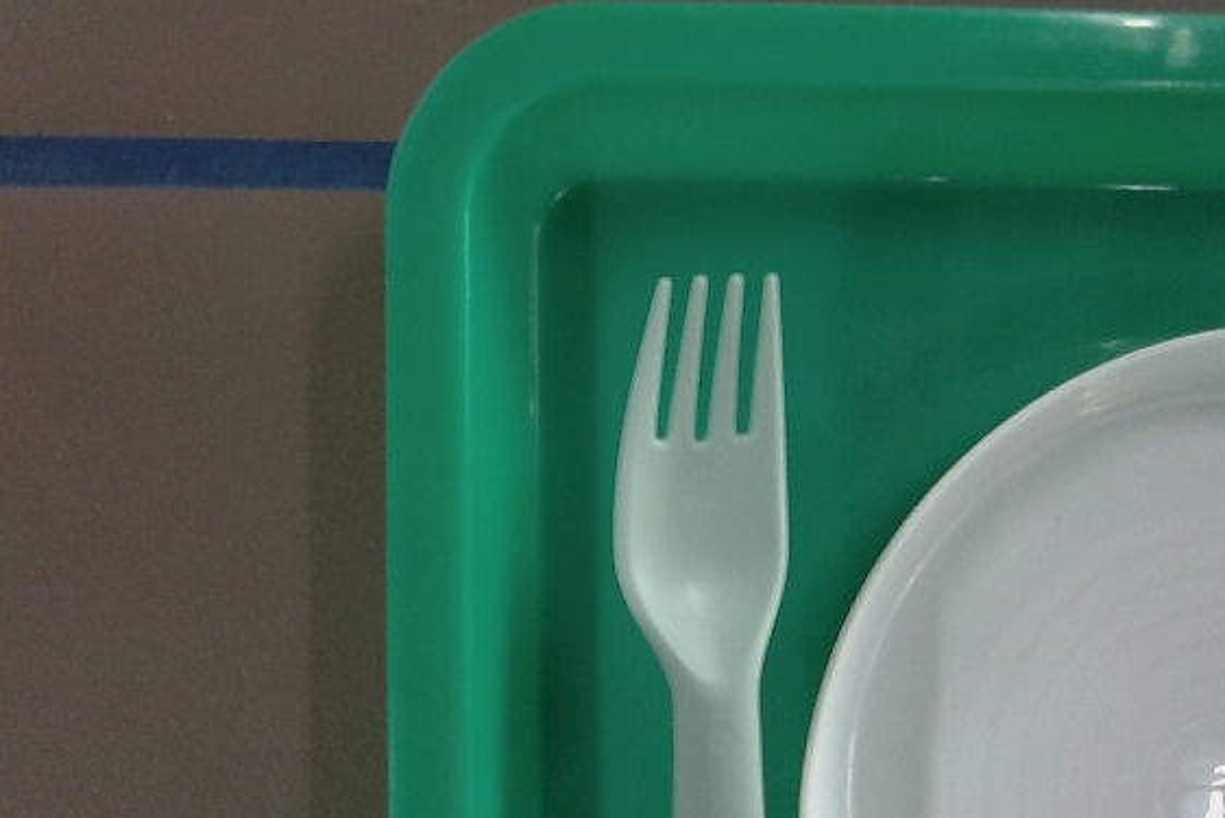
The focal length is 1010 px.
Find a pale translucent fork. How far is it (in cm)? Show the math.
Pixel: (700, 502)
Opposite edges: (626, 596), (779, 596)
Span in the image = 779 - 626 = 153 px
Physical span ≈ 2.6 cm
Distance = focal length * physical span / span in the image = 1010 * 2.6 / 153 = 17.2 cm
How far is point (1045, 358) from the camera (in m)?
0.21
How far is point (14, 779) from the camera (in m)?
0.20
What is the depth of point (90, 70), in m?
0.20
